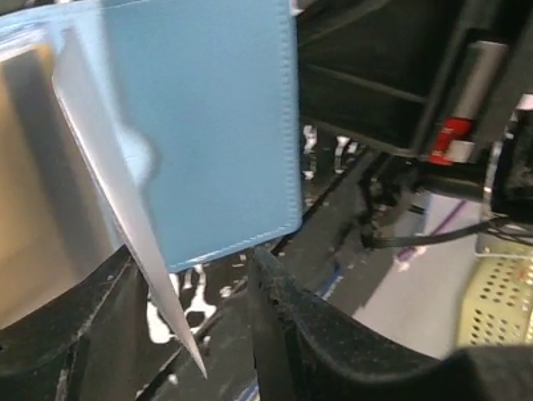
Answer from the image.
fingertips to the small blue folding card holder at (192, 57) under 0.026 m? Answer: no
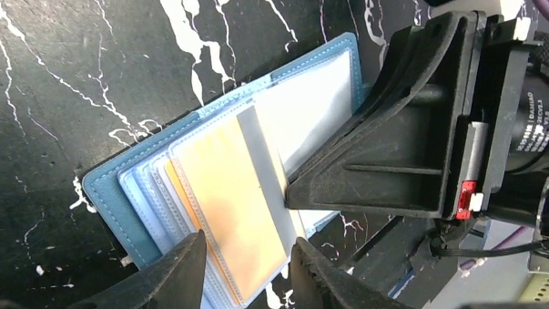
fingertips to the small blue folding card holder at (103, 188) under 0.11 m? Answer: yes
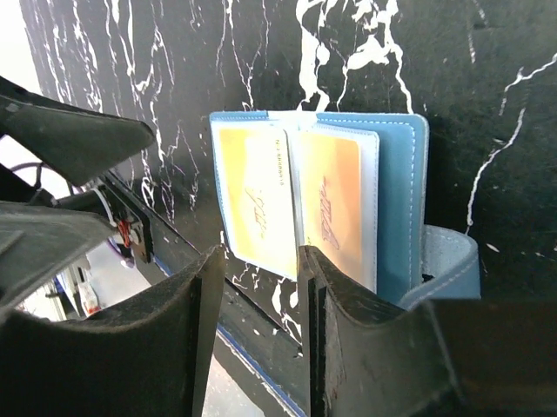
fingertips to the gold credit card at (256, 168) under 0.03 m? Answer: no
